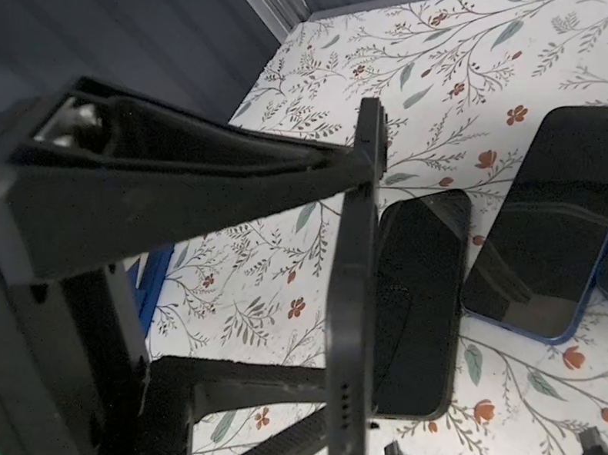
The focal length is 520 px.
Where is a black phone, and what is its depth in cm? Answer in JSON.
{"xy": [426, 224], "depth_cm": 35.7}
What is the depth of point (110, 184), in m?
0.094
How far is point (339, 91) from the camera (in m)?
0.535
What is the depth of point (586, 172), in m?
0.308
